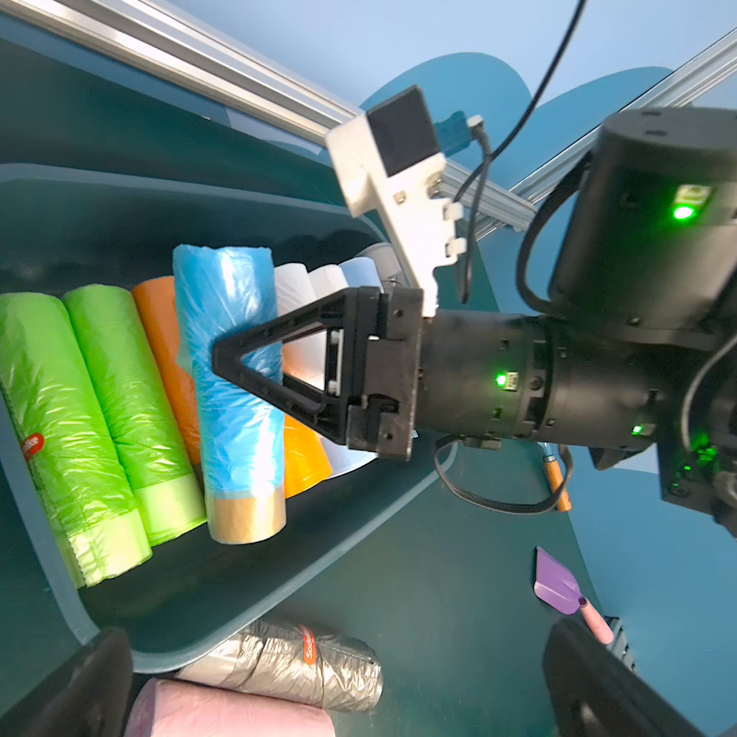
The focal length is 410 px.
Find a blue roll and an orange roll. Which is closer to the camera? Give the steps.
Blue roll: at (225, 290), depth ≈ 19.0 cm
Orange roll: at (152, 293), depth ≈ 26.6 cm
Compare the depths: 19.0 < 26.6
Closer: blue roll
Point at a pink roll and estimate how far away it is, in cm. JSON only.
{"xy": [176, 710], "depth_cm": 21.7}
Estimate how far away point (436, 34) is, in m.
0.393
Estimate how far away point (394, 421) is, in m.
0.165
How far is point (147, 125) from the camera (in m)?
0.340
